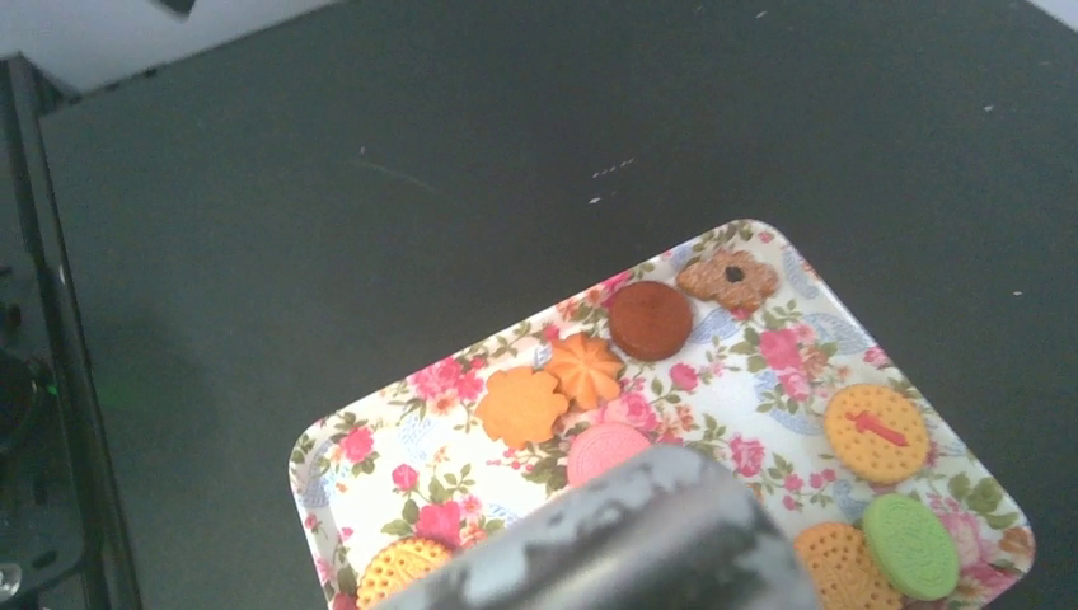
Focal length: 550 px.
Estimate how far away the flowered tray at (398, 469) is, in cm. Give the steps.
True size ≈ 30.1 cm
Opposite edges: (332, 415), (936, 414)
Size in pixels = sqrt((936 - 332)^2 + (415 - 414)^2) = 604 px
Depth = focal length * true size / size in pixels = 550 * 30.1 / 604 = 27.4 cm
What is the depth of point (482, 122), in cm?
38.5
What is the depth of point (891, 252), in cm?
32.9
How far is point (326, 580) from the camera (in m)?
0.243
